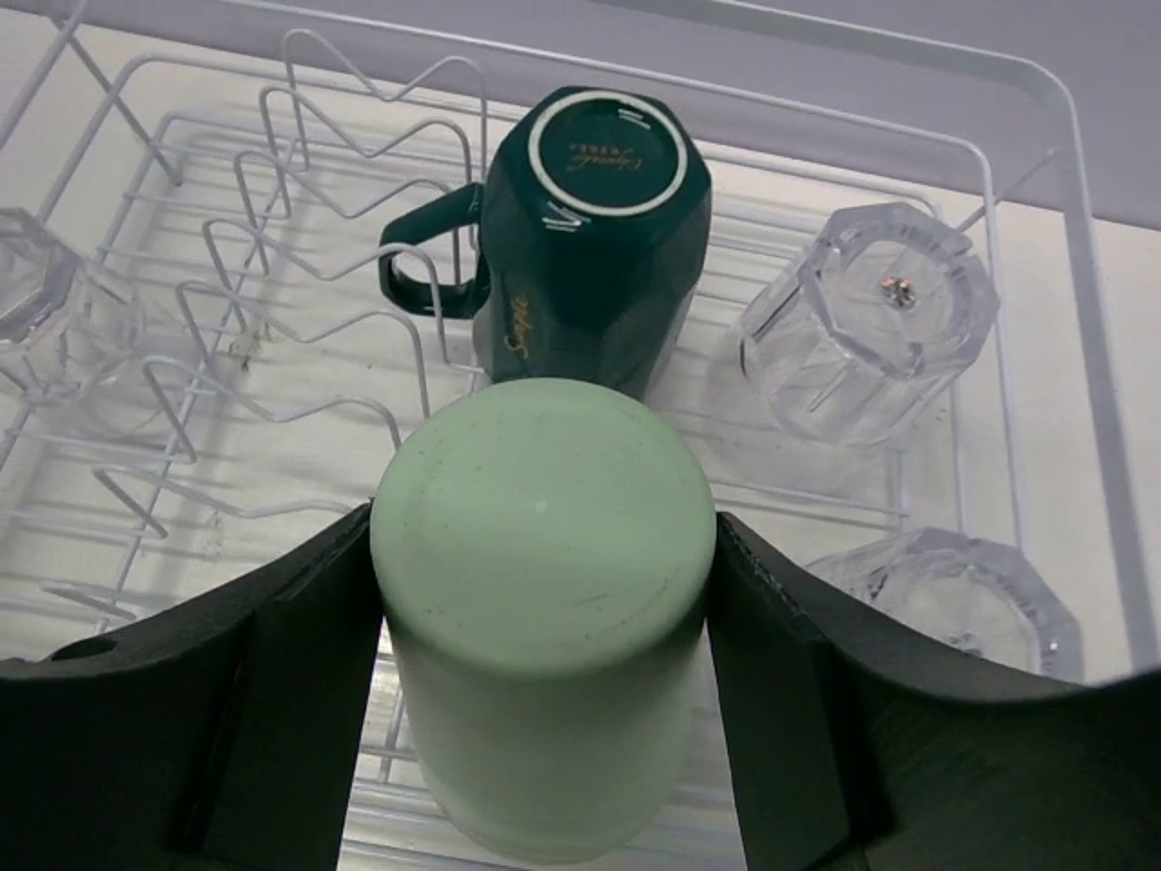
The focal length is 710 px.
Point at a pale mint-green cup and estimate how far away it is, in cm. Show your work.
Position in the image: (541, 518)
Opposite edges: (389, 621), (701, 621)
Apparent size = 701 - 389 = 312 px
Actual size ≈ 5.3 cm
Distance = focal length * actual size / apparent size = 710 * 5.3 / 312 = 12.1 cm
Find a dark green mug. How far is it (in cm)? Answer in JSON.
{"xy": [590, 209], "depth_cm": 19.6}
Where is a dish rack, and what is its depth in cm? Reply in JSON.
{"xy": [247, 176], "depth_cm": 35.6}
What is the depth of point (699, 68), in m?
0.35
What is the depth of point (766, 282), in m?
0.36
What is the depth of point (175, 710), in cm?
6.7
